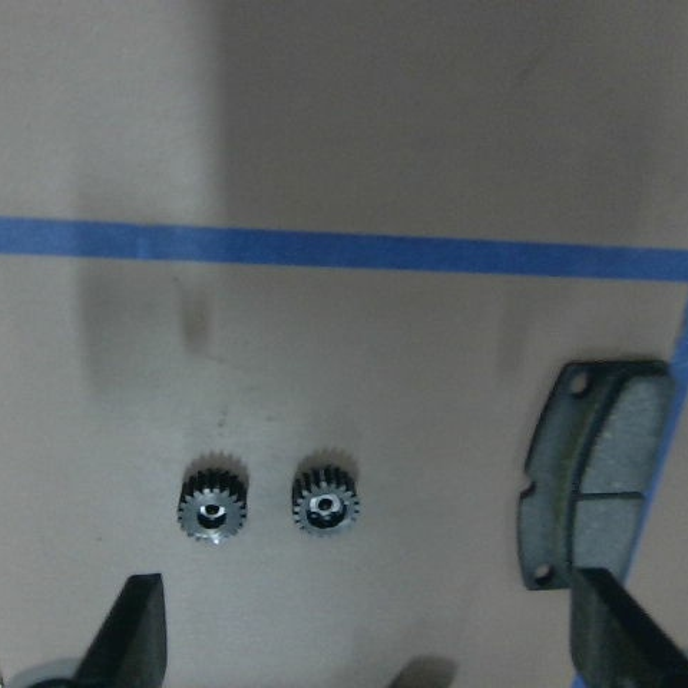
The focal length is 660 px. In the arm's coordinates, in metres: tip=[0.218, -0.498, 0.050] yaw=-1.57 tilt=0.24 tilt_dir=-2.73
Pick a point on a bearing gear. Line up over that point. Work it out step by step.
Bearing gear: pixel (211, 508)
Going straight down, the gripper lands at: (334, 472)
Gap right in the image ≈ -0.039 m
Gap up in the image ≈ -0.010 m
Image right, in the arm's axes = (cos(yaw), sin(yaw)) = (cos(-1.57), sin(-1.57)) = (0.001, -1.000)
Image up, in the arm's axes = (-sin(yaw), cos(yaw)) = (1.000, 0.001)
Move = gap right × image right + gap up × image up = -0.039 × (0.001, -1.000) + (-0.010) × (1.000, 0.001) = (-0.010, 0.039) m
New position = tip + move = (0.218, -0.498) + (-0.010, 0.039) = (0.208, -0.459) m
Distance to move = √((-0.010)² + 0.039²) = 0.040 m
Lined up to begin with (within 0.02 m)? 0.040 ≥ 0.02, so no
